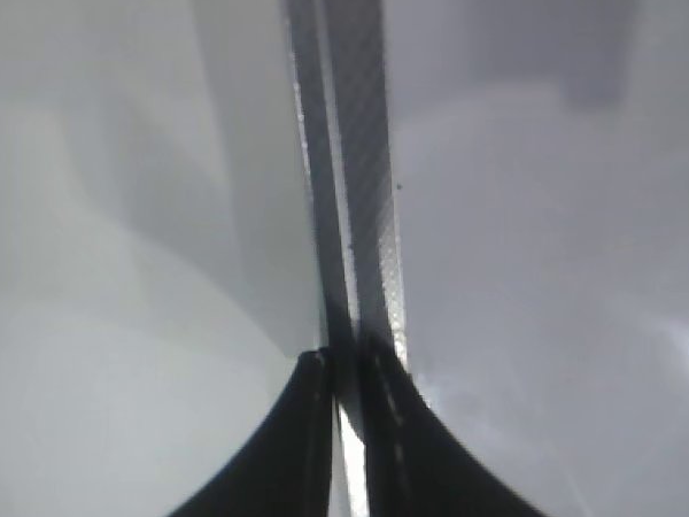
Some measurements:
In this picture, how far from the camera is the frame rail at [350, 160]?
4.1 inches.
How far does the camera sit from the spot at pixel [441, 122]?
Approximately 4.0 inches.
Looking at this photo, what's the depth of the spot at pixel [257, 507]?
It's about 2.7 inches away.
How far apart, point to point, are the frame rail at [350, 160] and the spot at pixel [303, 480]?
approx 2.2 inches
